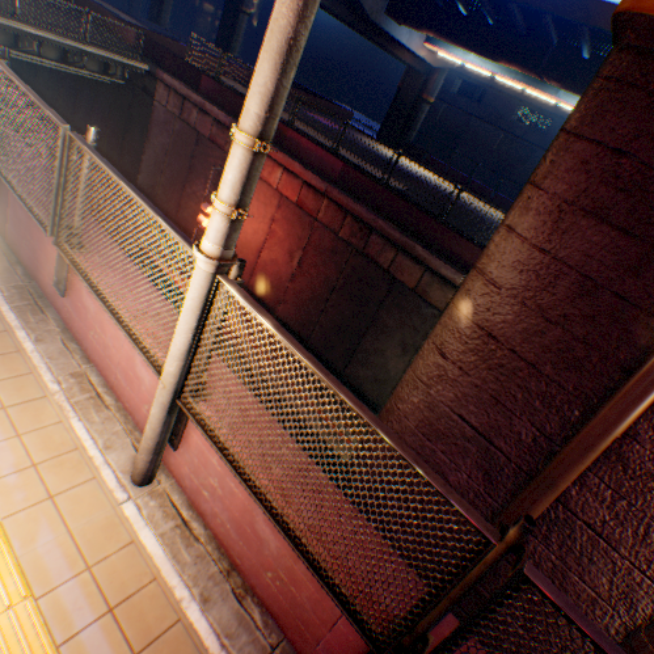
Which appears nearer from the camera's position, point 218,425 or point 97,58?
point 218,425

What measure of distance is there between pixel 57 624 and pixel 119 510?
82cm

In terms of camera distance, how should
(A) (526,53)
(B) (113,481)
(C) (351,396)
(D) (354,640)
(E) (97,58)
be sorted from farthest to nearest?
(A) (526,53) → (E) (97,58) → (B) (113,481) → (D) (354,640) → (C) (351,396)

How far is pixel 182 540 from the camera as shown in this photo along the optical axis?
12.0ft

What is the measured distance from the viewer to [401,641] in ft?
8.66

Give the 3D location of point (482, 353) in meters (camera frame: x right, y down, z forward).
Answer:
(1.33, 0.21, 3.52)

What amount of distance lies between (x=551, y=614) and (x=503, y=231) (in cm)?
321

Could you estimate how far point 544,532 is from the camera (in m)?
3.50

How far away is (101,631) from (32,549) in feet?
2.55

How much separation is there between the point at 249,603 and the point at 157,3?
69232mm

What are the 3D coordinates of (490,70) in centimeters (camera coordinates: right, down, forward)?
(1085, -1701, 2594)

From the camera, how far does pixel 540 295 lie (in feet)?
10.3

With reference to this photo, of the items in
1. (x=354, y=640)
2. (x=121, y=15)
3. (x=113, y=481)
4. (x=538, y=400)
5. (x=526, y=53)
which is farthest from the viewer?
(x=121, y=15)

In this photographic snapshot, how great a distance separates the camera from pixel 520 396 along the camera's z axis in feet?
11.1

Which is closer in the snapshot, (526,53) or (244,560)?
(244,560)

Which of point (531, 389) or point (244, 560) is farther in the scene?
point (244, 560)

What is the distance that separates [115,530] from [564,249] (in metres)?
4.11

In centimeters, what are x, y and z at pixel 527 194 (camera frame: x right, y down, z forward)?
(157, -104, 313)

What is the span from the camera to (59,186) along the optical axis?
4.13 meters

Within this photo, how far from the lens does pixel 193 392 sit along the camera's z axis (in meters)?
3.28

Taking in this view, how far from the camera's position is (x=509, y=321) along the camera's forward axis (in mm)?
3335

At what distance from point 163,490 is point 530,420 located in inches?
126

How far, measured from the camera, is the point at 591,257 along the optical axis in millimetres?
2881
